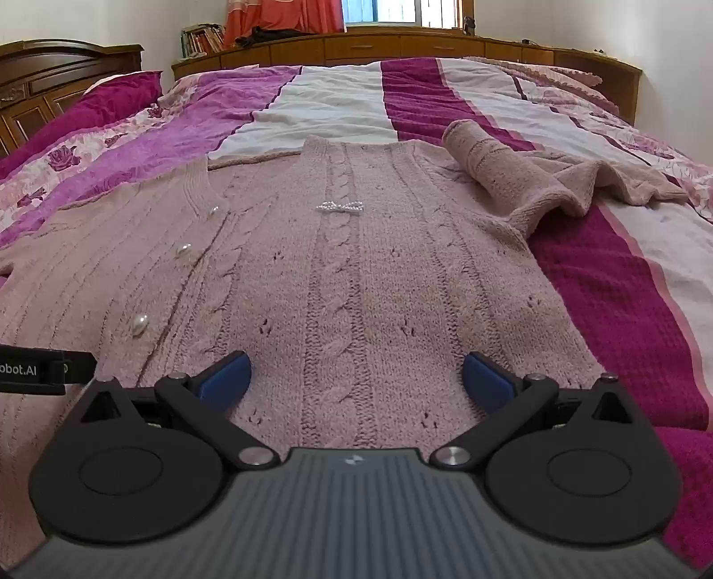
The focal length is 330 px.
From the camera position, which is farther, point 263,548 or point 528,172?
point 528,172

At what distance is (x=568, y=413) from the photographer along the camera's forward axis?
0.070 meters

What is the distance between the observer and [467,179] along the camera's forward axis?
288 mm

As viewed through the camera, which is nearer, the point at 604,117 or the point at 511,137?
the point at 511,137

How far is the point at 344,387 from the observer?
12.6 cm

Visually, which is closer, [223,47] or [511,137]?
[511,137]

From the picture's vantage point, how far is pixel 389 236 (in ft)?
0.677

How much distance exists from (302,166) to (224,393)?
27.6 centimetres

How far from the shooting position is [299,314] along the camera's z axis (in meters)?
0.158

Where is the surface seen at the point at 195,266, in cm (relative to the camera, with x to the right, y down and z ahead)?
(-9.9, -0.7, 19.2)

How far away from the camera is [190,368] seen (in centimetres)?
13.3

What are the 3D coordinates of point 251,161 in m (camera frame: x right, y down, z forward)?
(-0.123, -0.139, 0.368)

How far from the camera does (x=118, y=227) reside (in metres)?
0.272

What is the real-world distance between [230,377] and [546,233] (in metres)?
0.217

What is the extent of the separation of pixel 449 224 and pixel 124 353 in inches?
8.49

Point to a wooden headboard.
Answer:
(54, 80)

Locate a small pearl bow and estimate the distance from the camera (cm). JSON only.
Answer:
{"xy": [340, 207], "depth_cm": 24.3}

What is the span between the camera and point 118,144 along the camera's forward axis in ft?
2.284

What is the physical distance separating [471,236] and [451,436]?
13.2 cm
